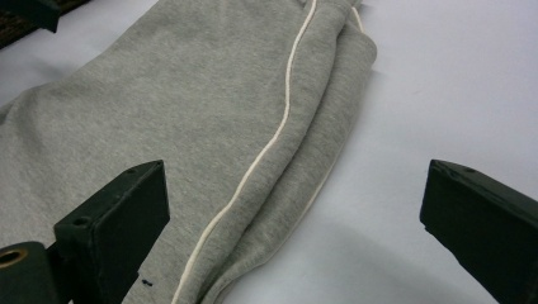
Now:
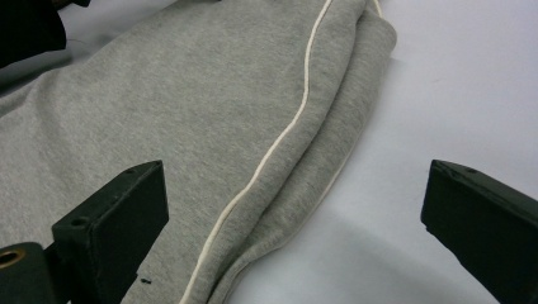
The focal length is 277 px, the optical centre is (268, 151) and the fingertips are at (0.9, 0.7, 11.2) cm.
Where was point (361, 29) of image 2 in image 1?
[342, 43]
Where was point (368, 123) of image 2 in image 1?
[351, 135]
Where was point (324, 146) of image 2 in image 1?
[305, 160]
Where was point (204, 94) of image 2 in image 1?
[188, 110]
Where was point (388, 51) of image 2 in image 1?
[369, 64]
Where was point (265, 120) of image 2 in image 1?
[248, 136]
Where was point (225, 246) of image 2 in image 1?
[206, 265]
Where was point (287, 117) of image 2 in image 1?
[269, 132]
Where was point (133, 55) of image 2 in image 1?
[116, 70]
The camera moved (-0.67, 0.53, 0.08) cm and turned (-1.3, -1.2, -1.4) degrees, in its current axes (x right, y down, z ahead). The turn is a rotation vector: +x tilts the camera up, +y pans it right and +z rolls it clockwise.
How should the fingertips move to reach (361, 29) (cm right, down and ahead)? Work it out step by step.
Same point in image 1: (342, 43)
Lens distortion: small
Corrected for the turn = (342, 43) rotated by (1.3, 1.2, 1.4) degrees = (352, 37)
Parallax in x = 352 - 361 = -9 px, too small to triangulate
Depth by eye ≈ 18.5 cm
Right of the camera ≈ 6.3 cm
Down from the camera ≈ -8.3 cm
Offset = (right, down, depth) - fingertips = (6.3, -8.3, 18.5) - (0.9, 0.7, 11.2) = (5.4, -9.0, 7.3) cm
Is that point where the fingertips would close? no
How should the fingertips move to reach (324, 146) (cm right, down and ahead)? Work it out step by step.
Same point in image 1: (305, 160)
Lens distortion: small
Corrected for the turn = (305, 160) rotated by (1.3, 1.2, 1.4) degrees = (311, 155)
Parallax in x = 311 - 324 = -13 px
Pixels from centre = 311 - 268 = 43 px
Depth = (focal length * move right - pixels from centre * move ahead) / parallax = (277 * (-0.67) - 43 * 0.08) / (-13) = (-185.59 - 3.44) / (-13) = -189.03 / (-13) = 14.5 cm
Right of the camera = (x - centre x) * depth / focal length = (324 - 268) * 14.5 / 277 = 2.9 cm
Down from the camera = (y - centre y) * depth / focal length = (146 - 151) * 14.5 / 277 = -0.3 cm
Offset = (right, down, depth) - fingertips = (2.9, -0.3, 14.5) - (0.9, 0.7, 11.2) = (2.0, -1.0, 3.3) cm
Is that point where the fingertips would close? no
